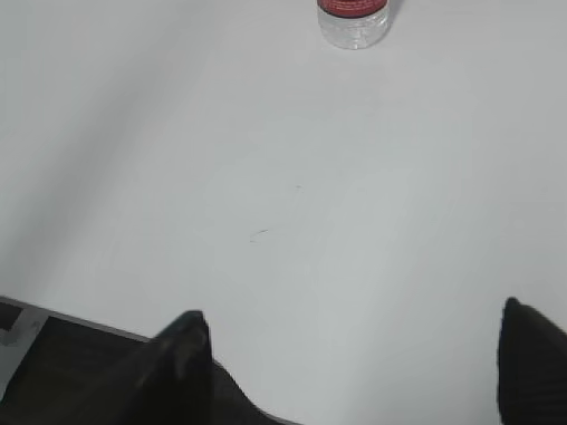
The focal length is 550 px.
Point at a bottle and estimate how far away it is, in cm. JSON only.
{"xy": [353, 7], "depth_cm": 45.7}
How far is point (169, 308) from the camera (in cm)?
37.0
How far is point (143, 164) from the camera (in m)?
0.44
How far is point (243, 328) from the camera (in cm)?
36.1
